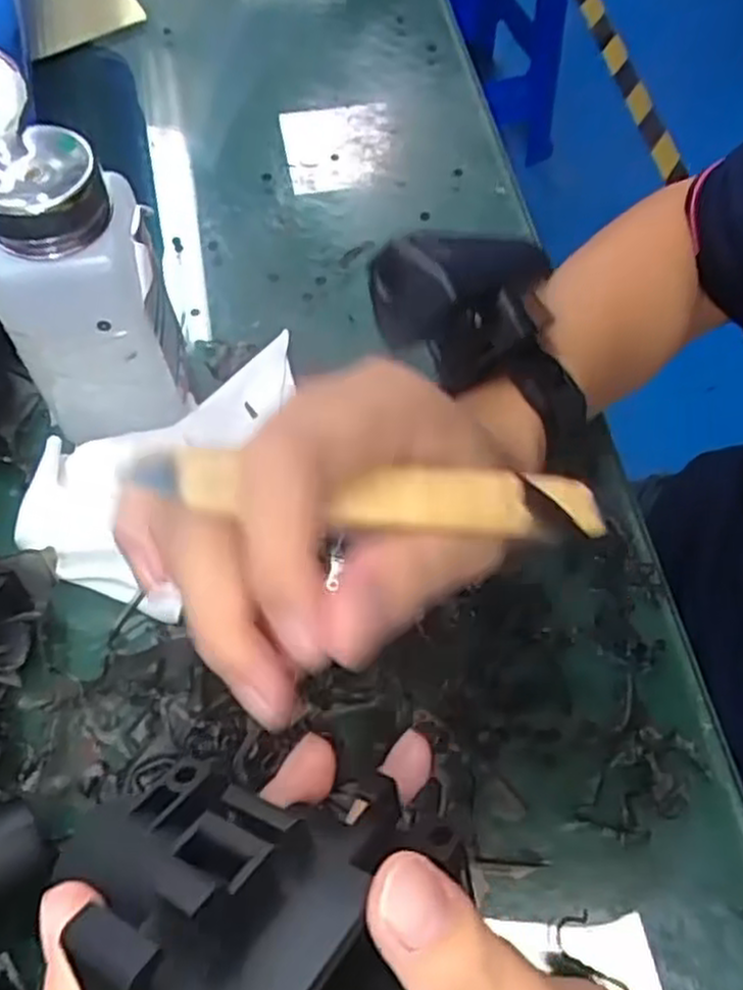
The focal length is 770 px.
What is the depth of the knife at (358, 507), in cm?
17.5
